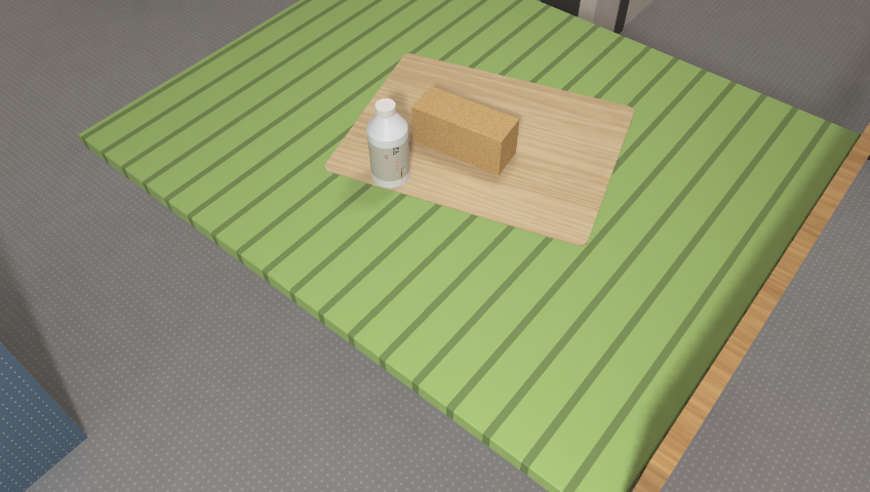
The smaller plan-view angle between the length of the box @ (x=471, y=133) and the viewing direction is 58 degrees.
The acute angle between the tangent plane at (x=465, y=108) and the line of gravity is 90 degrees.
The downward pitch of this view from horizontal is 51 degrees.
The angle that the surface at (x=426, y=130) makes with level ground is 90 degrees.
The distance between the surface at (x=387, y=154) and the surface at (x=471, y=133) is 13.9 centimetres.
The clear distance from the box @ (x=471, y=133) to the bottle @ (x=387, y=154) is 5.3 centimetres.
